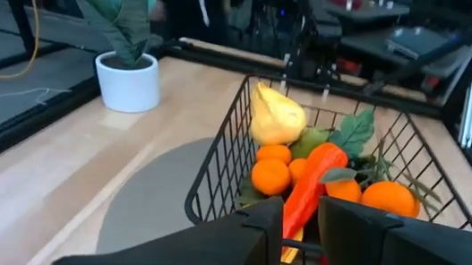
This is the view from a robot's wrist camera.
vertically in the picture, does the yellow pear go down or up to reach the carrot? down
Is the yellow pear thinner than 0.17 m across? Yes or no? Yes.
